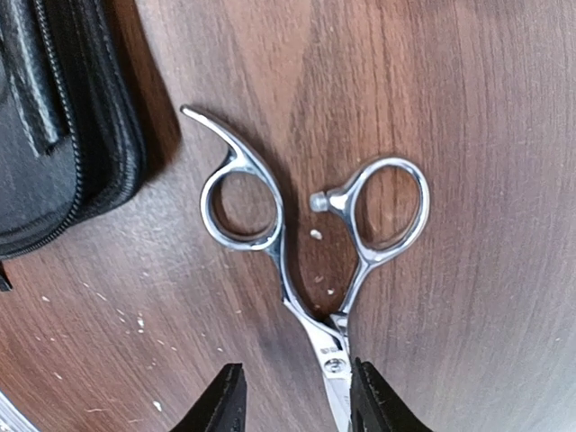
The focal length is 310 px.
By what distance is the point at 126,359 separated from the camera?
111 millimetres

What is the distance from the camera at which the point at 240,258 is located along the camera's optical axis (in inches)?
3.62

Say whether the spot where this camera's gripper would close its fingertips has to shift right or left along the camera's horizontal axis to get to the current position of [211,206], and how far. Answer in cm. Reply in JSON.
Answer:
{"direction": "left", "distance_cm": 2.5}

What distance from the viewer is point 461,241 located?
9.1 cm

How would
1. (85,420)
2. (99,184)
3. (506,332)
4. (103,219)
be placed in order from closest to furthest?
(99,184) → (103,219) → (506,332) → (85,420)

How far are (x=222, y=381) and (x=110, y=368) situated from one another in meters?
0.079

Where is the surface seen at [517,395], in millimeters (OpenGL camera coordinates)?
(146, -118, -136)

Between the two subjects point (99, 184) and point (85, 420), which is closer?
point (99, 184)

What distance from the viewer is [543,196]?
0.281 feet

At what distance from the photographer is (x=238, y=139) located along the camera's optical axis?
0.254 ft

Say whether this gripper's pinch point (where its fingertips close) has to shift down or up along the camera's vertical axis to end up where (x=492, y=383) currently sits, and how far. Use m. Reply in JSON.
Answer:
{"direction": "down", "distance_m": 0.040}

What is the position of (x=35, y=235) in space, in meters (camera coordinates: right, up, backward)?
(-0.085, -0.007, -0.076)

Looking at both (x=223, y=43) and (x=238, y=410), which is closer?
(x=223, y=43)

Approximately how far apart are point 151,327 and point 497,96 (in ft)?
0.471

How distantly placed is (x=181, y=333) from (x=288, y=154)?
0.252ft

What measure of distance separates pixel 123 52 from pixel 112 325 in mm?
100

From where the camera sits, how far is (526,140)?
7.9 cm

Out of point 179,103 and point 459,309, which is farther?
point 459,309

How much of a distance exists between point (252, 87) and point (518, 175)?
3.51 inches

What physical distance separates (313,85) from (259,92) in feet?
0.046

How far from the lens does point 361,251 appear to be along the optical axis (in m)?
0.091

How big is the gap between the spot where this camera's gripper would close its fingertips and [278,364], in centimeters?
2.0

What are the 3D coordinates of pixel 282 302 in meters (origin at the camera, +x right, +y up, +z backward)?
(-0.003, -0.029, -0.099)

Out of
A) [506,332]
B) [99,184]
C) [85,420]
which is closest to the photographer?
[99,184]

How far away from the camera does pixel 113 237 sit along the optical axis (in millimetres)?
89

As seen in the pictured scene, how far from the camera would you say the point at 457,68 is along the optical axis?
7.1 centimetres

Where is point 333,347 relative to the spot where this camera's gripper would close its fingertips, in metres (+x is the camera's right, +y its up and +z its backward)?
(0.013, 0.006, -0.010)
